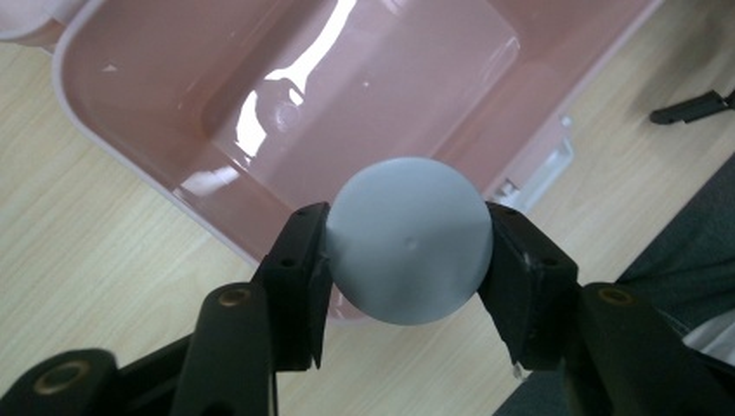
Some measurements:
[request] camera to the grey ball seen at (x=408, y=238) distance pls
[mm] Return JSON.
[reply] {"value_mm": 88}
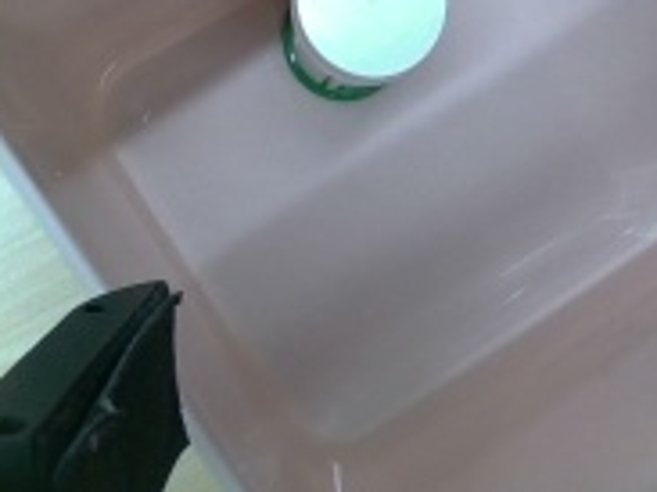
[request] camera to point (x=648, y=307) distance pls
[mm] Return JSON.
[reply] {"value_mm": 238}
